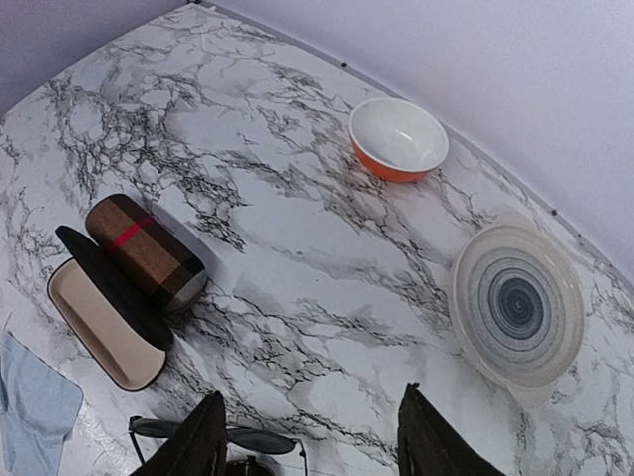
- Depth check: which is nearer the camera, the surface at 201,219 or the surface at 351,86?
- The surface at 201,219.
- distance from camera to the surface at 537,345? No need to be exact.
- Approximately 31 cm.
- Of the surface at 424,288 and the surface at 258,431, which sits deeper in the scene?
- The surface at 424,288.
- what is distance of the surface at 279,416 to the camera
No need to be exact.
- Approximately 27 cm.
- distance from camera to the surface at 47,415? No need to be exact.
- Approximately 23 cm.
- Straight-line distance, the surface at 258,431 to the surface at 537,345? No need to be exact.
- Approximately 29 cm.
